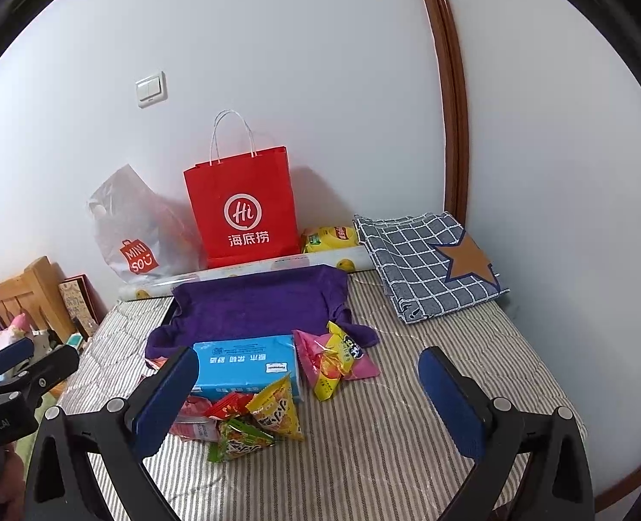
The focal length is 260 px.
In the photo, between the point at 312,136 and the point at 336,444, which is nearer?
the point at 336,444

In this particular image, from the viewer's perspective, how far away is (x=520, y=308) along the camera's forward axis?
1.585ft

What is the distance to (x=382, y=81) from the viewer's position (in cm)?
56.2

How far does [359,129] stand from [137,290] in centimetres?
69.2

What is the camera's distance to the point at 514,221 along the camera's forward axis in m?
0.482

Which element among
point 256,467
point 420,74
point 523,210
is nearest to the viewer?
point 256,467

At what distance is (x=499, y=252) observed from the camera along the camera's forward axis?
55.7 centimetres

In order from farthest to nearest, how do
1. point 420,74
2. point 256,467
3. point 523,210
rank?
1. point 420,74
2. point 523,210
3. point 256,467

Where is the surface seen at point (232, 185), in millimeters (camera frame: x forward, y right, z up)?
(521, -183, 159)

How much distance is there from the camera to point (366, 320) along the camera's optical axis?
0.456 m

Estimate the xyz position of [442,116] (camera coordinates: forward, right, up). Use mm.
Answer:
(615, 348, 412)

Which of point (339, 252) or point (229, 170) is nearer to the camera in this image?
point (229, 170)

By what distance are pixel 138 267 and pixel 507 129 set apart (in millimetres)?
930

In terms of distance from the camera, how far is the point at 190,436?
0.237 meters

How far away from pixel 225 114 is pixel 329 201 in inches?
14.24

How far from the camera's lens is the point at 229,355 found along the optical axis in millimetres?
323

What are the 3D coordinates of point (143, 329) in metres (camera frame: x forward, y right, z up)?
(0.462, -0.380, -0.145)

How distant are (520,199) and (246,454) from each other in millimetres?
679

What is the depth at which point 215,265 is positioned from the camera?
60.9 centimetres

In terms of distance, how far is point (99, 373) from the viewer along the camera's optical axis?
343mm

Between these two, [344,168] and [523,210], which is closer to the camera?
[523,210]

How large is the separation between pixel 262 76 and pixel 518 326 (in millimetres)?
862

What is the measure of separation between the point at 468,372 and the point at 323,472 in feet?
0.818
